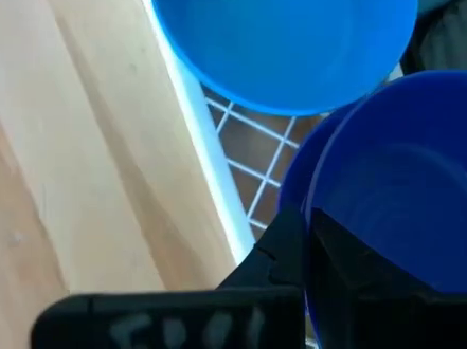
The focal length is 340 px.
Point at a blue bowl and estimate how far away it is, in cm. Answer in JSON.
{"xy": [288, 36], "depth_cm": 18.3}
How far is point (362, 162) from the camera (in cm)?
13.6
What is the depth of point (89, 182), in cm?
18.4
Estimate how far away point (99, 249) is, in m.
0.18
